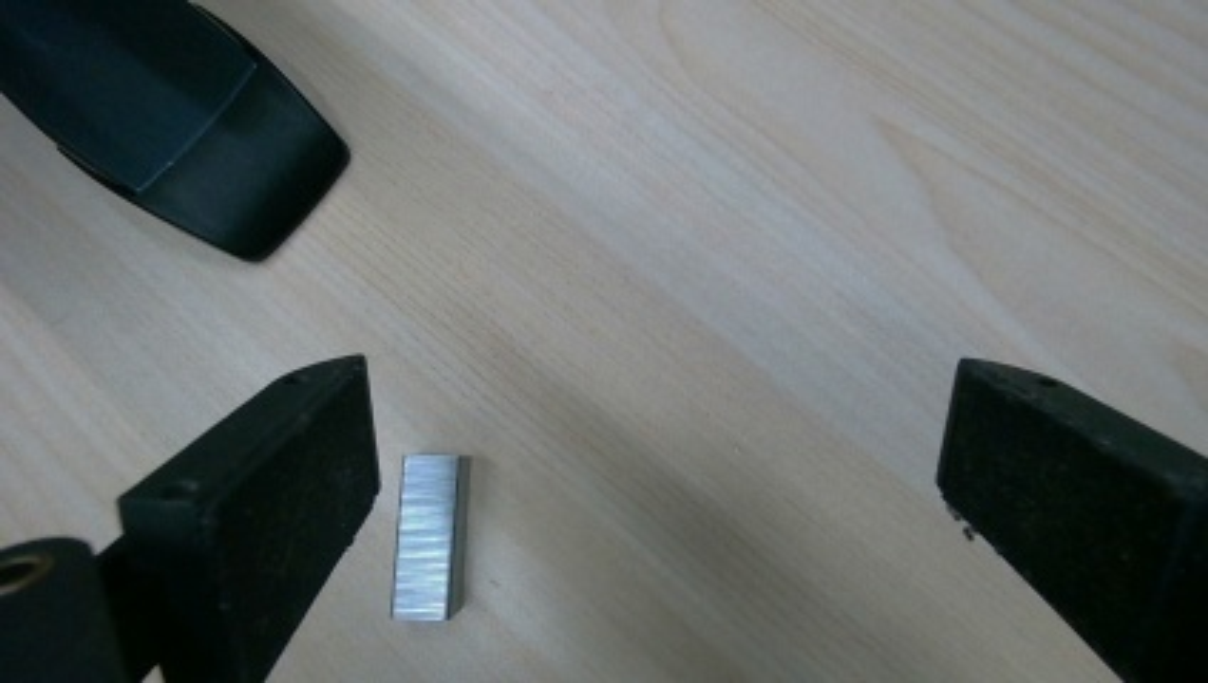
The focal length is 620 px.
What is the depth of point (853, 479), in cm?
14.0
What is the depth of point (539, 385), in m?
0.147
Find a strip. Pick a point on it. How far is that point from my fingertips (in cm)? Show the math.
Where the fingertips would meet: at (652, 377), depth ≈ 11.2 cm
Strip: at (431, 539), depth ≈ 13.1 cm
Forward = object depth - fingertip depth = 13.1 - 11.2 = 1.9 cm
Right of the fingertips ≈ -4.5 cm
Down from the fingertips ≈ 3.6 cm
Total distance = sqrt(forward^2 + right^2 + down^2) = sqrt(1.9^2 + (-4.5)^2 + 3.6^2) = 6.1 cm
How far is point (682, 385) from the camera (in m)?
0.146
